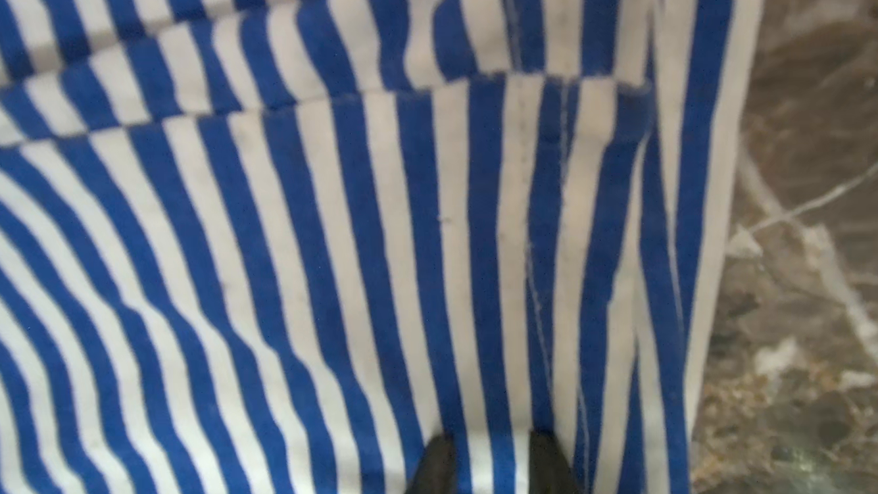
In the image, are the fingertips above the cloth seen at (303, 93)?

No.

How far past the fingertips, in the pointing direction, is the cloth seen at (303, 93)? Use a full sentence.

Projected onto the approach axis, the distance from the fingertips to the cloth seen at (303, 93) comes to 0.6 cm.

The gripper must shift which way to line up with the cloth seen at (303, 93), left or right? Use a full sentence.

With respect to the fingers, the cloth seen at (303, 93) is located on the left.

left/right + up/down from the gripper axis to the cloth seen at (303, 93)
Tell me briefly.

You'd move 3.0 cm to the left and 7.2 cm up.

